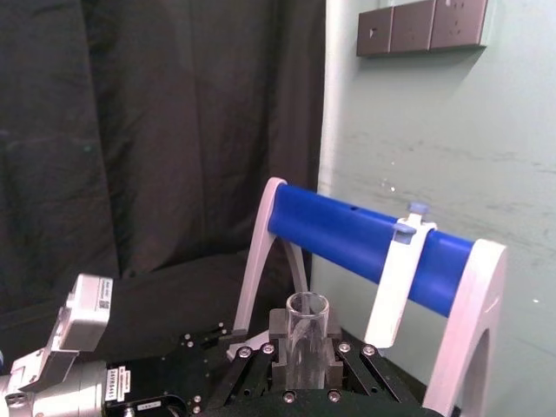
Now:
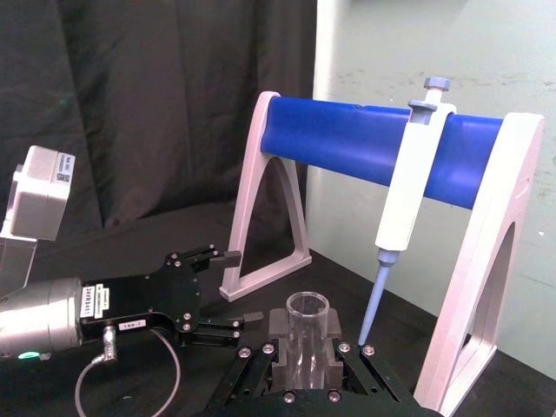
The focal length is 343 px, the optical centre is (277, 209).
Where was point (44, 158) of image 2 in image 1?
[90, 287]
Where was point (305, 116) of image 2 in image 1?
[307, 207]
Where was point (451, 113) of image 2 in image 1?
[431, 229]
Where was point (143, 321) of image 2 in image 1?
[159, 402]
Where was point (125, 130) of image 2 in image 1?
[145, 192]
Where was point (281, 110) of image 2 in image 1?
[287, 199]
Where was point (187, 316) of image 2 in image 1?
[197, 399]
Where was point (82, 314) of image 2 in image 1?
[106, 397]
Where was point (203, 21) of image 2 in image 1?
[220, 94]
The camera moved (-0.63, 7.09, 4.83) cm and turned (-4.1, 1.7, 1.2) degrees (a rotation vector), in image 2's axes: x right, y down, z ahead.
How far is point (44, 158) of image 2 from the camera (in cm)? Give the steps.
In image 1: (90, 287)
Lens distortion: small
Corrected for the turn = (90, 287) rotated by (4.1, -1.7, -1.2) degrees = (81, 267)
Disparity in y = 267 − 158 = 109 px
Pixels from centre = 267 − 209 = 58 px
Depth = (focal length × move down − pixels from centre × move ahead) ÷ disparity = (343 × 7.09 − 58 × 4.83) ÷ 109 = (2431.87 − 280.14) ÷ 109 = 2151.73 ÷ 109 = 19.7 cm
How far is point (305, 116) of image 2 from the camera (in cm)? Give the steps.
In image 1: (307, 207)
Lens distortion: small
Corrected for the turn = (307, 207) rotated by (4.1, -1.7, -1.2) degrees = (297, 182)
Disparity in y = 182 − 116 = 66 px
Pixels from centre = 182 − 209 = -27 px
Depth = (focal length × move down − pixels from centre × move ahead) ÷ disparity = (343 × 7.09 − (-27) × 4.83) ÷ 66 = (2431.87 − (-130.41)) ÷ 66 = 2562.28 ÷ 66 = 38.8 cm
